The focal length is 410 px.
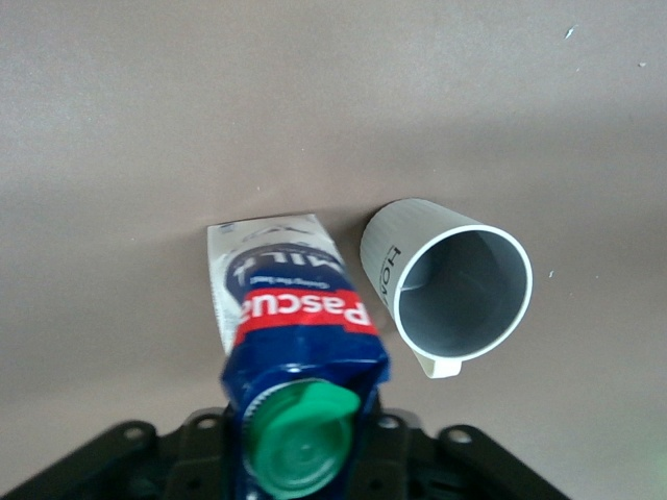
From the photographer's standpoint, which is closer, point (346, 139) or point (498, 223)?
point (346, 139)

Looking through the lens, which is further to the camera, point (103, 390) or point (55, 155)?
point (103, 390)

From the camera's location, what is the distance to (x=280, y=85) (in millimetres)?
263

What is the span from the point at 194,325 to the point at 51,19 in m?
0.21

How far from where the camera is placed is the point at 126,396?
313mm

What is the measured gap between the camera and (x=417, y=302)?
305 millimetres

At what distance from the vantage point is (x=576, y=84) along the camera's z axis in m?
0.30

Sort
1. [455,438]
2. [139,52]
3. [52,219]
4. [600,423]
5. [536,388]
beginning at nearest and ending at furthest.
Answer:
[455,438] → [139,52] → [52,219] → [536,388] → [600,423]

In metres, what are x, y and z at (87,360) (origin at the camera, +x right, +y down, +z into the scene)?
(-0.186, 0.079, 0.298)

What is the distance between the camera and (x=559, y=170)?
31.6 cm

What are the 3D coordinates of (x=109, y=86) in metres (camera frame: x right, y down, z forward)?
(-0.140, -0.103, 0.247)

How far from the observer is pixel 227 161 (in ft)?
0.89

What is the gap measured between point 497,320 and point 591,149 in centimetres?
16.9

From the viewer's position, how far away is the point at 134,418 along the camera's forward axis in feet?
1.05

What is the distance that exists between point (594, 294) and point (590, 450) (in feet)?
0.61

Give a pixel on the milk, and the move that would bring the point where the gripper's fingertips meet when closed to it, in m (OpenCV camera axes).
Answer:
(291,313), offset (-0.005, -0.043, -0.029)

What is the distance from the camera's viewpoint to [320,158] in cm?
28.2

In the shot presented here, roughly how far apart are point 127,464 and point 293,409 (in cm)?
4.3
